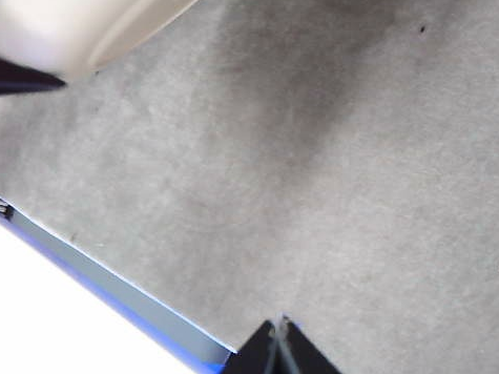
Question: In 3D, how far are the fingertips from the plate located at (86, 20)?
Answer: approx. 15.2 cm

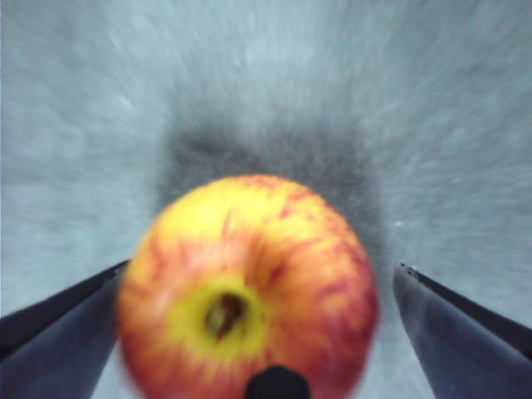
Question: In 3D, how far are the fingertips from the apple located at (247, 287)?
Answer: approx. 4.6 cm

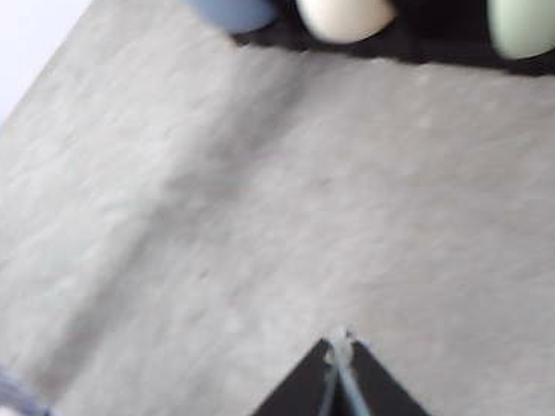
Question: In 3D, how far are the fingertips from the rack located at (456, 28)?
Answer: approx. 41.3 cm

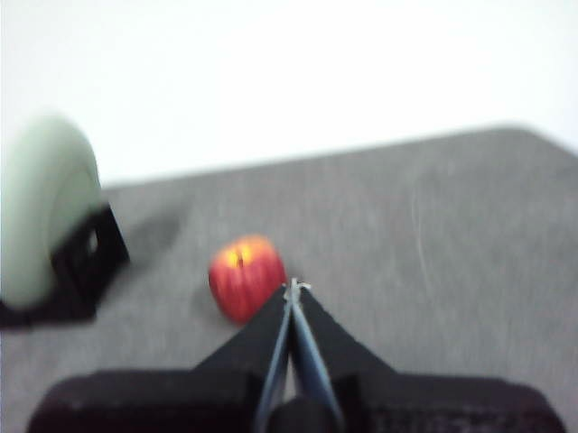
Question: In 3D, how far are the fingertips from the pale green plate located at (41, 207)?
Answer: approx. 33.4 cm

